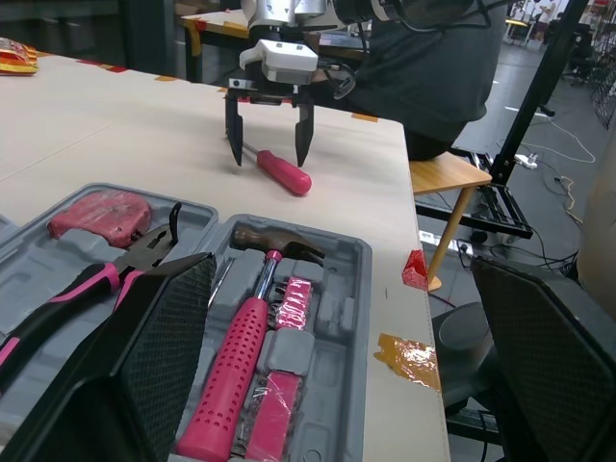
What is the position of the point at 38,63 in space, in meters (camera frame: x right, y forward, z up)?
(-0.459, 0.628, 0.278)

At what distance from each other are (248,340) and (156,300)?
15.4cm

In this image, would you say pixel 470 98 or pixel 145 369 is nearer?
pixel 145 369

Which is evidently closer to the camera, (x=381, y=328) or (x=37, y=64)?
(x=381, y=328)

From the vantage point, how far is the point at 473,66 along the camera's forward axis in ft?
2.91

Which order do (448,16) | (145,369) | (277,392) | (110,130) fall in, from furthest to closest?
(110,130) → (448,16) → (277,392) → (145,369)

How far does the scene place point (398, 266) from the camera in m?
0.33

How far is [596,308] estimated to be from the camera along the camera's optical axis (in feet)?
0.22

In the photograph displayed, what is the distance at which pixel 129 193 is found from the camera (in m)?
0.31

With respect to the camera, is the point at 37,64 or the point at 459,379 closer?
the point at 459,379

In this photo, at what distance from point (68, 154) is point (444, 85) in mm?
804

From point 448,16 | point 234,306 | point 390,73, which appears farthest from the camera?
point 390,73

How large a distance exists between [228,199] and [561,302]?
1.065ft

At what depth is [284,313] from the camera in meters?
0.24

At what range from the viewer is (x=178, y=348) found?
0.08m

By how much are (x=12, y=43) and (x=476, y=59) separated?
2.967 ft

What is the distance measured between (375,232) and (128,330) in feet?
1.03

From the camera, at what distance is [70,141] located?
16.38 inches

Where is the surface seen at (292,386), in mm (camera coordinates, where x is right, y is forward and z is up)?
(-10, 197, -82)

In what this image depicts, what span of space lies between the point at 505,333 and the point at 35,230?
0.30 metres

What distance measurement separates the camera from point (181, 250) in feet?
0.89

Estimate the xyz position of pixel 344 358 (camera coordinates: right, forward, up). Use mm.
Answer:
(19, 226, -77)

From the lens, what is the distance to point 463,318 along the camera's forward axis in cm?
38.2
